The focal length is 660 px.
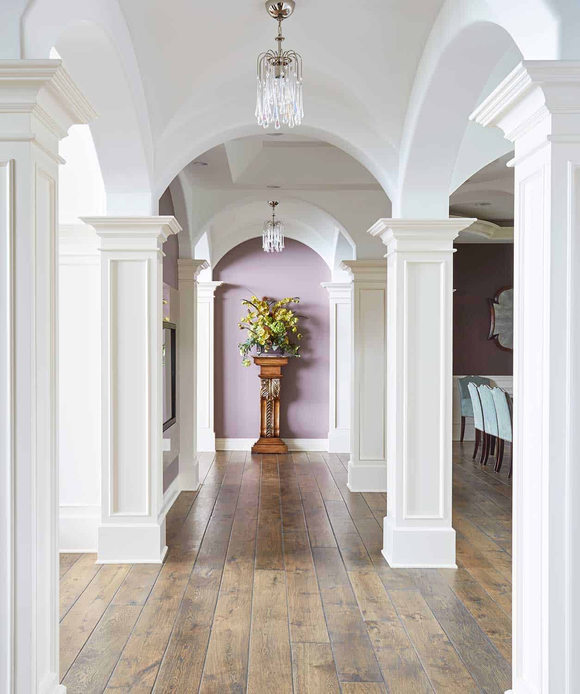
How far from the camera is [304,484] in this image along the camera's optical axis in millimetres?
6863

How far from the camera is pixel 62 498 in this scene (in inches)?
178

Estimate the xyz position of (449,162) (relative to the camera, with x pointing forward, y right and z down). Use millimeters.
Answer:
(4008, 967, -1119)

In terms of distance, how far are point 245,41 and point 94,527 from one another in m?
3.22

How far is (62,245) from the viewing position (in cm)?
446

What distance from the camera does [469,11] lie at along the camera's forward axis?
9.10ft

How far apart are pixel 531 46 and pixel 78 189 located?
3.23 metres

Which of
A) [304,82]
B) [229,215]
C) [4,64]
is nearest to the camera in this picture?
[4,64]

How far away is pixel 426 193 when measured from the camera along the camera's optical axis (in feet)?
13.8

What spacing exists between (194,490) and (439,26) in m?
4.73

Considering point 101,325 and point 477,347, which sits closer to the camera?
point 101,325

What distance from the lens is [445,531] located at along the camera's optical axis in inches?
164

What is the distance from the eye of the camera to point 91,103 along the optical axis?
138 inches

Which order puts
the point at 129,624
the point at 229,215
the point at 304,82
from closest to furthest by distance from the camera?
the point at 129,624
the point at 304,82
the point at 229,215

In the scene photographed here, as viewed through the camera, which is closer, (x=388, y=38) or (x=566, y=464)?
(x=566, y=464)

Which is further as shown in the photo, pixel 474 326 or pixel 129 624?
pixel 474 326

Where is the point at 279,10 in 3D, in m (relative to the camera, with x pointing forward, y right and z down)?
(3.28, -0.05, -1.67)

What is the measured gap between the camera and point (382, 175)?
14.2 feet

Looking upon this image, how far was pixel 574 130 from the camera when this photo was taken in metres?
1.91

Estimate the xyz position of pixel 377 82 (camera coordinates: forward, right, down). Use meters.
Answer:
(3.90, 0.52, -1.56)

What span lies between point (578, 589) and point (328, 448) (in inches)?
286

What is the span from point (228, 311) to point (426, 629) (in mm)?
6842

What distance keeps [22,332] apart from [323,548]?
124 inches
